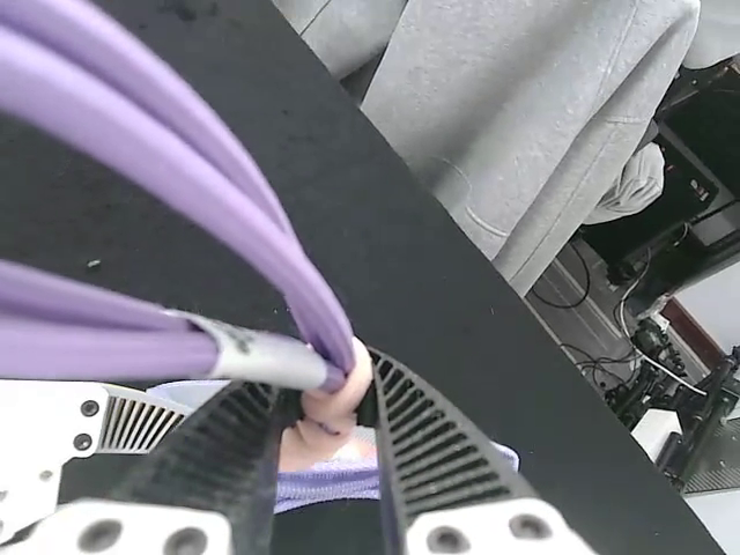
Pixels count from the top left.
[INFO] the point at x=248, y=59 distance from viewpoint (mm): 519
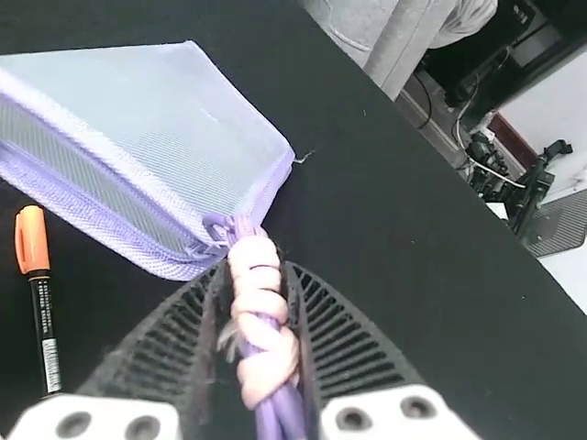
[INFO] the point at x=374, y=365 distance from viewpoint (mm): 90
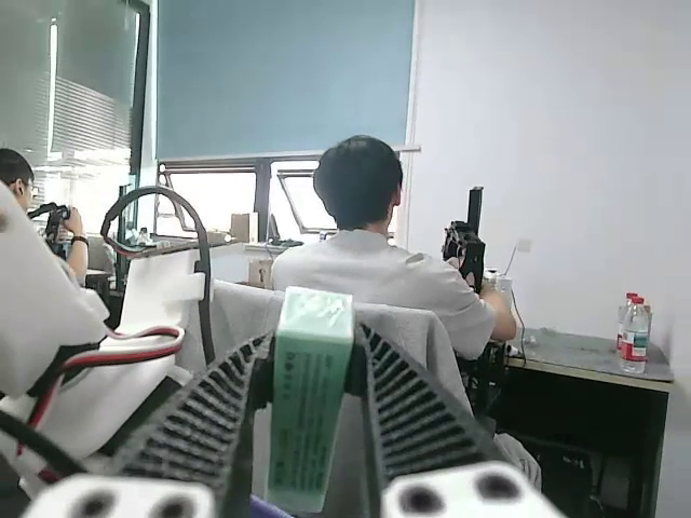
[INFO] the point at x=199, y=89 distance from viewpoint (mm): 2784
